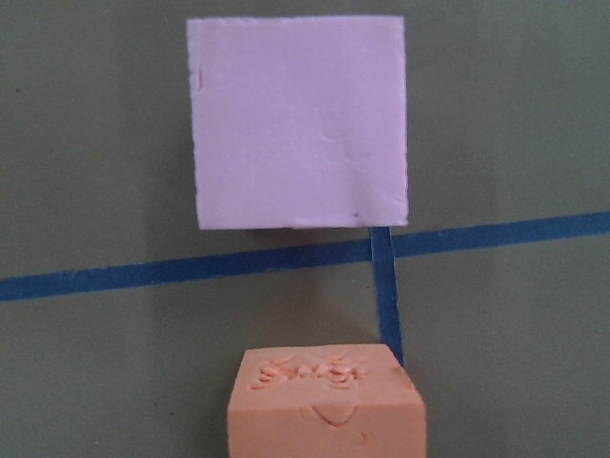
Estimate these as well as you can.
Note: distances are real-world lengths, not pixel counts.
Operator: distance from the point at [365, 424] to the point at [512, 70]?
Robot: About 0.155m
Operator: Depth estimate for the point at [365, 424], please.
Robot: About 0.134m
Operator: how about the point at [512, 70], is it farther than 0.077m from the camera
Robot: Yes
Operator: Say the depth of the point at [178, 243].
Robot: About 0.188m
Operator: Where along the depth axis is the point at [398, 308], counting from the camera?
Robot: About 0.194m
